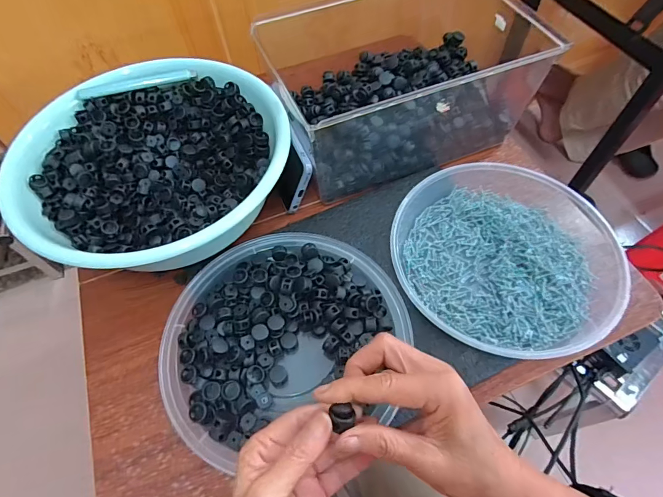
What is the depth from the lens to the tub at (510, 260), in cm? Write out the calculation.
Edge pixels: (392, 260), (628, 260)
Real size parallel to the image plane ≈ 25.6 cm
Size in pixels = 628 − 392 = 236 px
Focal length ≈ 400 px
Distance = focal length × real size ÷ size in pixels = 400 × 25.6 ÷ 236 = 43.4 cm
